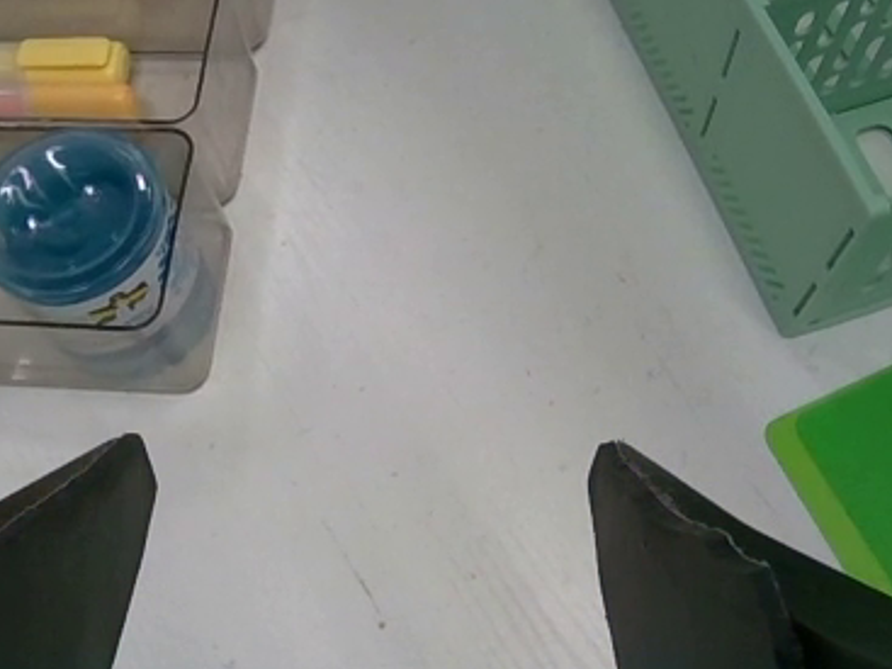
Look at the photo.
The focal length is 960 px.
### Are my fingertips within 5 in of the file rack near [847, 6]?
No.

